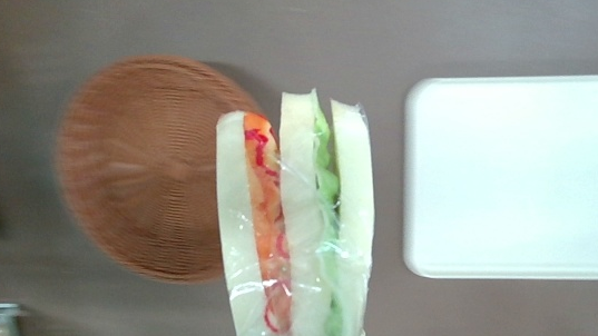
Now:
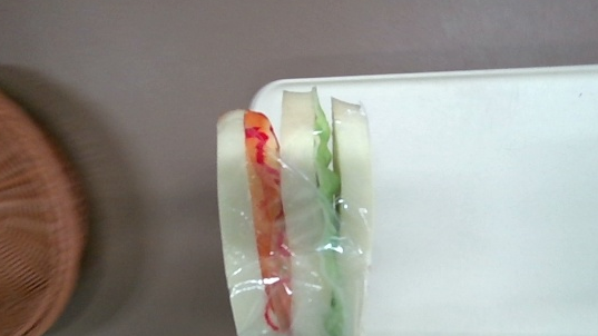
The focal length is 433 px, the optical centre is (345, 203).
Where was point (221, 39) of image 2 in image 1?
[398, 45]
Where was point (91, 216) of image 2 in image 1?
hidden
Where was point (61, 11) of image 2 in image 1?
[277, 21]
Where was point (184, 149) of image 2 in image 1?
hidden
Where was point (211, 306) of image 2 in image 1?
hidden
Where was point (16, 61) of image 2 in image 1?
[236, 57]
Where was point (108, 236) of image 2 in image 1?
hidden
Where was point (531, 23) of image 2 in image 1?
out of view
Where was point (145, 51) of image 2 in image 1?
[339, 52]
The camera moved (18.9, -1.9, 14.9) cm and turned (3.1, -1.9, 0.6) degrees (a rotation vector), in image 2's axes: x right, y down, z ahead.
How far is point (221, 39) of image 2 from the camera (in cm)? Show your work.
Match in image 1: (398, 45)
Lens distortion: small
With the camera's turn undone = (398, 45) rotated by (-3.1, 1.9, -0.6) degrees = (410, 70)
Disparity in x = 410 - 221 = 189 px
Pixels from centre = 410 - 345 = 65 px
Depth = (focal length * move right - pixels from centre * move ahead) / disparity = (433 * 18.9 - 65 * 14.9) / 189 = (8183.7 - 968.5) / 189 = 7215.2 / 189 = 38.2 cm
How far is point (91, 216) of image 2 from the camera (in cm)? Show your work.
Match in image 1: hidden, so can't triangulate
Depth ~ 43.1 cm
